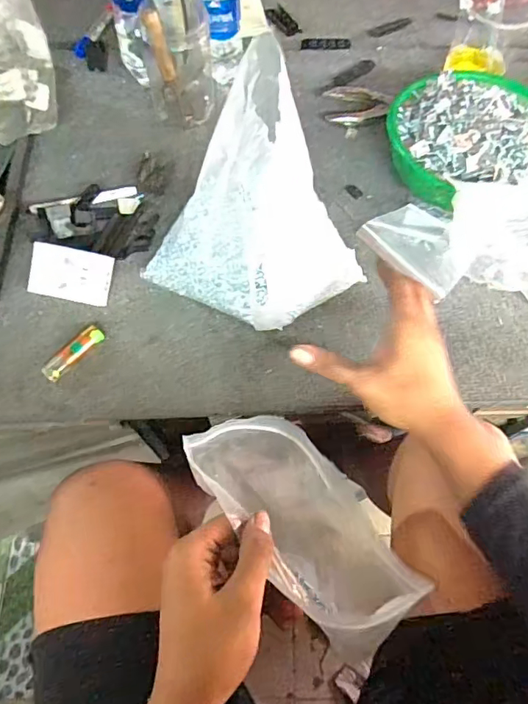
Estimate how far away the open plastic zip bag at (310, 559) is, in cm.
44.4
